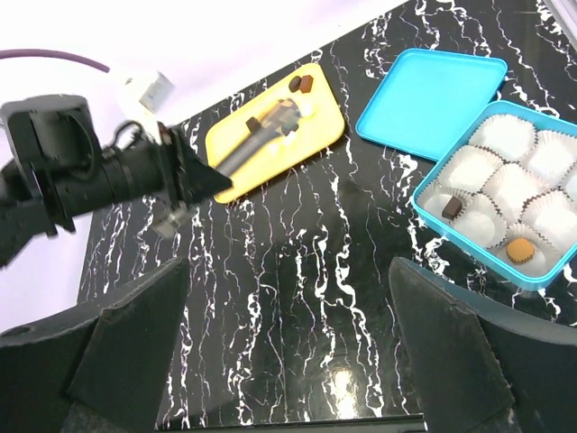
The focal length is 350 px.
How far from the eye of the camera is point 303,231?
2.012 feet

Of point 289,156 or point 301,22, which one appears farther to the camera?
point 301,22

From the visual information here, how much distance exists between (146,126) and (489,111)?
0.449 m

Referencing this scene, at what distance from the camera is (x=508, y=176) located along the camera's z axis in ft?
1.491

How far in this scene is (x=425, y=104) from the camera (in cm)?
58.1

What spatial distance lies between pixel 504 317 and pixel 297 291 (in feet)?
1.666

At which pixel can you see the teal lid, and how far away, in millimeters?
[433, 90], 584 millimeters

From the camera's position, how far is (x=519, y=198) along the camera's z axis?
43.8 centimetres

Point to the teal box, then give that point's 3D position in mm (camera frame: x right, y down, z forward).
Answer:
[424,191], at (186, -40, 497)

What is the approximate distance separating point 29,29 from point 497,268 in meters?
0.930

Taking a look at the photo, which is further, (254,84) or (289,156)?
(254,84)

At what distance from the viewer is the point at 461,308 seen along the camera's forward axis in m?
0.089

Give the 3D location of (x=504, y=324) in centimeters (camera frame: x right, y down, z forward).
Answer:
(4.6, 2.3, 7.6)

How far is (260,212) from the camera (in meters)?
0.678

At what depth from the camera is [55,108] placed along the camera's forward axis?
0.306 m

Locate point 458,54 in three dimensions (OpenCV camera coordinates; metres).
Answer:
(0.275, -0.274, 0.577)

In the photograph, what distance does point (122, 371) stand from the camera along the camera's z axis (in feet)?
0.300

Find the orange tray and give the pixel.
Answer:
[270, 149]

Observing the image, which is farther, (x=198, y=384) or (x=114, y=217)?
(x=114, y=217)

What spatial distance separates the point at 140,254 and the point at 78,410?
802 mm
